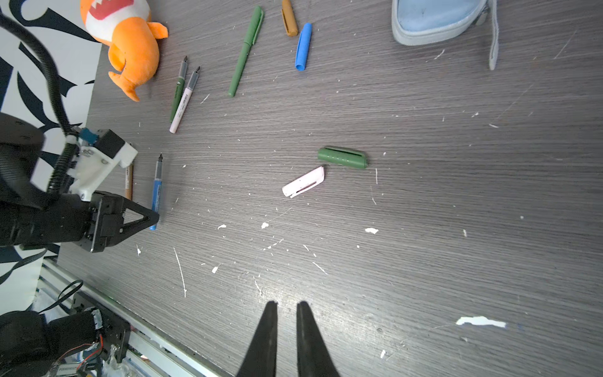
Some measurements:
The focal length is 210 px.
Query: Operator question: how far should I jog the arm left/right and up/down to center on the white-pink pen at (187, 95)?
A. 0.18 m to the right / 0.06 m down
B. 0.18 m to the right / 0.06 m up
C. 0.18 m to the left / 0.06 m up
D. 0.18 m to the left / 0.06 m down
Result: C. 0.18 m to the left / 0.06 m up
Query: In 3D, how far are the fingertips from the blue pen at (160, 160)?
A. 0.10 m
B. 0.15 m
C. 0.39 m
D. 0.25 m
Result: C. 0.39 m
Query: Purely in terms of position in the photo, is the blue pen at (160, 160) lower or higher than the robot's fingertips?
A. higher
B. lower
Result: A. higher
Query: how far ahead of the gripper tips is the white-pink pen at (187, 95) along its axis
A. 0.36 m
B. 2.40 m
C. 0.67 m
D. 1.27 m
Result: A. 0.36 m
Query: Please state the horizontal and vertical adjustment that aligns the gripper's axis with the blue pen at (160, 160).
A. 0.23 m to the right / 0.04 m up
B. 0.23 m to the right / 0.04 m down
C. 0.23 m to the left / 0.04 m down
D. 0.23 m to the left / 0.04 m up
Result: C. 0.23 m to the left / 0.04 m down
